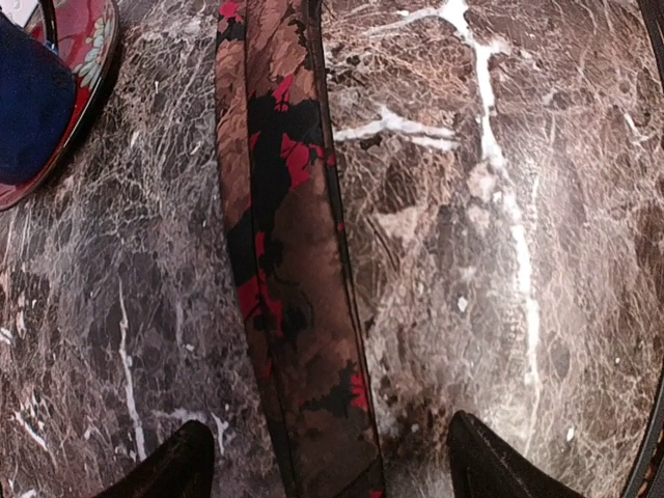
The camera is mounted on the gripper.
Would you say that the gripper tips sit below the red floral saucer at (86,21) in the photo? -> yes
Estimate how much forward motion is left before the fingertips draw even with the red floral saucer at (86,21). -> around 15.0 centimetres
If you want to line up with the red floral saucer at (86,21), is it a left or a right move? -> left
